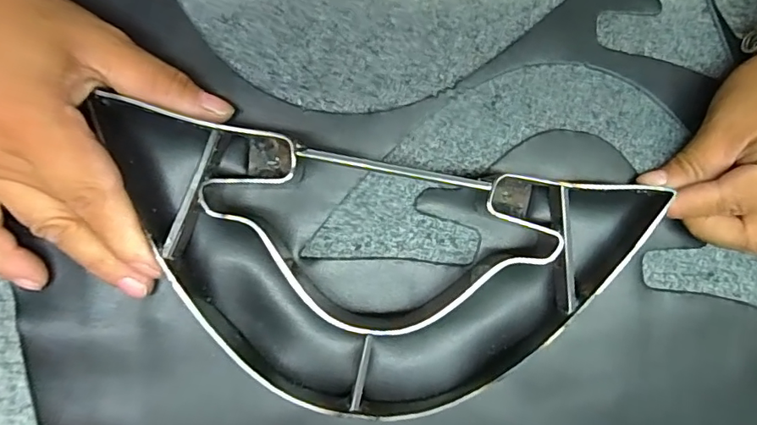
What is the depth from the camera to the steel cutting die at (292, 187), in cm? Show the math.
Opposite edges: (87, 115), (666, 214)
True size across the view ≈ 27.4 cm
Size in pixels = sqrt((666 - 87)^2 + (214 - 115)^2) = 587 px
Focal length ≈ 500 px
Depth = focal length * true size / size in pixels = 500 * 27.4 / 587 = 23.3 cm
